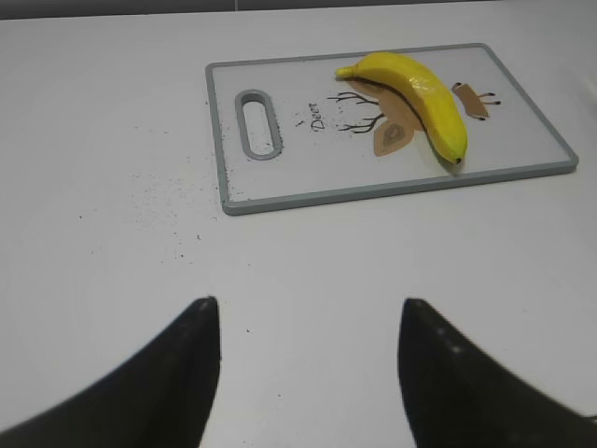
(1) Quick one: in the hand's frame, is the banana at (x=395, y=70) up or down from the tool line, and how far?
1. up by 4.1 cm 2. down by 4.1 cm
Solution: 1.
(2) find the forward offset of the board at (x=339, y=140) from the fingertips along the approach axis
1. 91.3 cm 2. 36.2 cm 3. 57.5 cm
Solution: 2.
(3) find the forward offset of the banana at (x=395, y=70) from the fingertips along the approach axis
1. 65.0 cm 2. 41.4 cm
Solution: 2.
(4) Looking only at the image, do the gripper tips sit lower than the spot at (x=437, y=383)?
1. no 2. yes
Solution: 1.
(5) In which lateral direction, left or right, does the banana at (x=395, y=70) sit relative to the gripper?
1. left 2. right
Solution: 2.
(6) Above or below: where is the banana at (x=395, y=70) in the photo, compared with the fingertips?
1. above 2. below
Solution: 1.
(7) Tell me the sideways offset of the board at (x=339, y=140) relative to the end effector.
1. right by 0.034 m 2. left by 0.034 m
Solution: 1.
